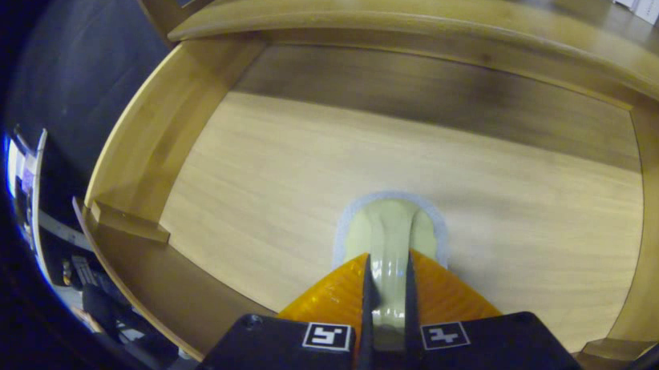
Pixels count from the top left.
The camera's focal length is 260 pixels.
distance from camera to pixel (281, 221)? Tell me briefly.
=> Depth: 21.6 centimeters.
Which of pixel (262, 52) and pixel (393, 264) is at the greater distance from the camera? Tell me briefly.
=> I think pixel (262, 52).
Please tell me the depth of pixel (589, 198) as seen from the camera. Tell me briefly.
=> That's 14.0 centimeters.
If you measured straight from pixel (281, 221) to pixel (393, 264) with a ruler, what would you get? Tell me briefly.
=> About 11.3 centimeters apart.
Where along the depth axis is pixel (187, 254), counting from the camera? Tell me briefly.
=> Its depth is about 23.1 centimeters.
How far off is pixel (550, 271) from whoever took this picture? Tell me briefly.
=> Approximately 13.8 centimeters.
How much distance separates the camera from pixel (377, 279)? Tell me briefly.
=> I'd estimate 12.4 centimeters.
